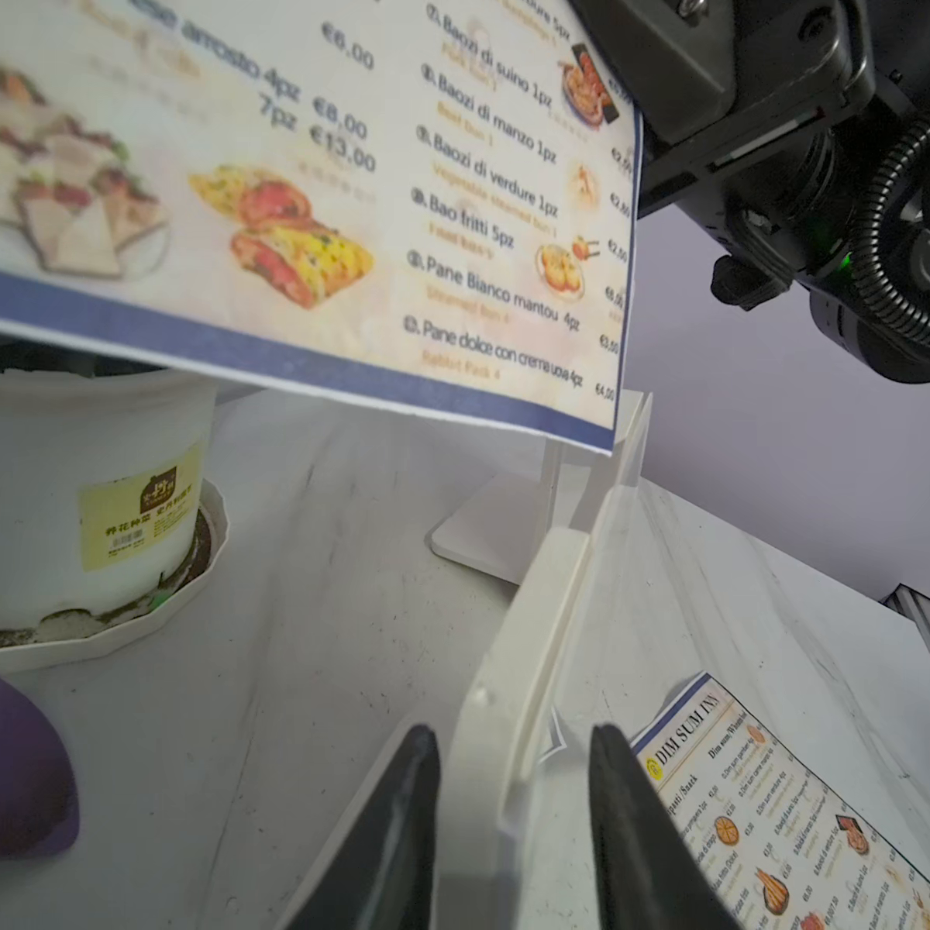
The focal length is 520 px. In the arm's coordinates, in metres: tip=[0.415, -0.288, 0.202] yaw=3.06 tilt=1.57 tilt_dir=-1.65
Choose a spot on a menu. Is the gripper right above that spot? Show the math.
Menu: at (304, 195)
Going straight down, the gripper lands at: (523, 753)
Error right in the picture ≈ -0.059 m
Error up in the picture ≈ 0.030 m
Picture right, in the arm's axes = (cos(yaw), sin(yaw)) = (cos(3.06), sin(3.06)) = (-0.997, 0.082)
Picture up, in the arm's axes = (-sin(yaw), cos(yaw)) = (-0.082, -0.997)
Move = error right · picture right + error up · picture up = -0.059 · (-0.997, 0.082) + 0.030 · (-0.082, -0.997) = (0.056, -0.035) m
Target = tip + move = (0.415, -0.288) + (0.056, -0.035) = (0.471, -0.323) m
Length of the move = √(0.056² + (-0.035)²) = 0.066 m
Lined up (within 0.02 m)? 0.066 ≥ 0.02, so no
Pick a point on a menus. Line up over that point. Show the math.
Menus: at (794, 860)
Going straight down, the gripper lands at: (523, 753)
Error right in the picture ≈ 0.230 m
Error up in the picture ≈ 0.110 m (measured parallel to the ground, though from here the point appears below the landing spot)
Picture right, in the arm's axes = (cos(yaw), sin(yaw)) = (cos(3.06), sin(3.06)) = (-0.997, 0.082)
Picture up, in the arm's axes = (-sin(yaw), cos(yaw)) = (-0.082, -0.997)
Move = error right · picture right + error up · picture up = 0.230 · (-0.997, 0.082) + 0.110 · (-0.082, -0.997) = (-0.238, -0.091) m
Target = tip + move = (0.415, -0.288) + (-0.238, -0.091) = (0.177, -0.379) m
Length of the move = √((-0.238)² + (-0.091)²) = 0.255 m
Already lined up (within 0.02 m)? 0.255 ≥ 0.02, so no
